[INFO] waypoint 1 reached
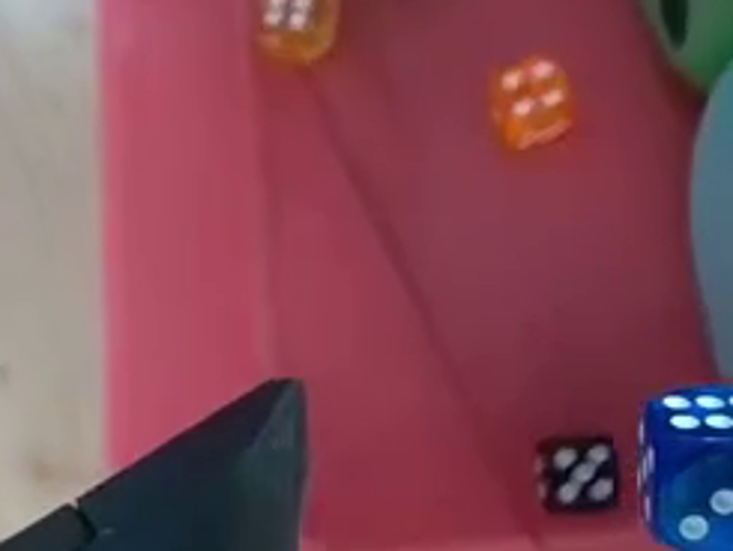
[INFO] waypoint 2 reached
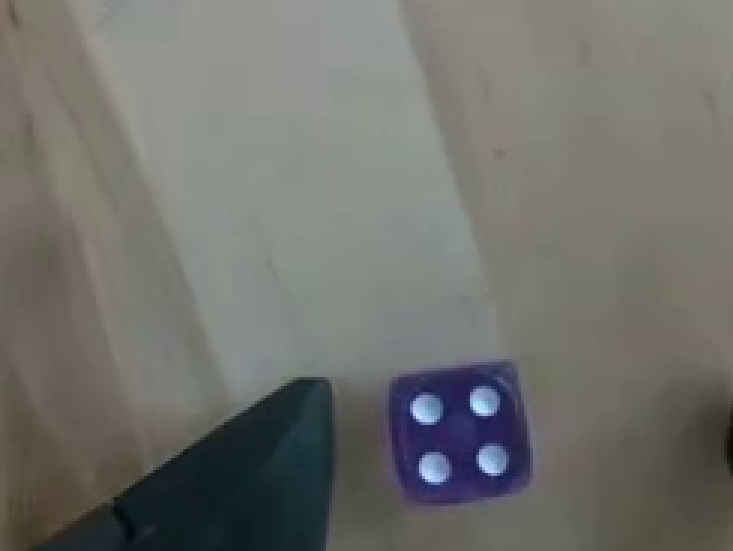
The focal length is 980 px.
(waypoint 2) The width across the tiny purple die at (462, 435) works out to 0.5 in.
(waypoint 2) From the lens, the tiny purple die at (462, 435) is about 3.8 in away.
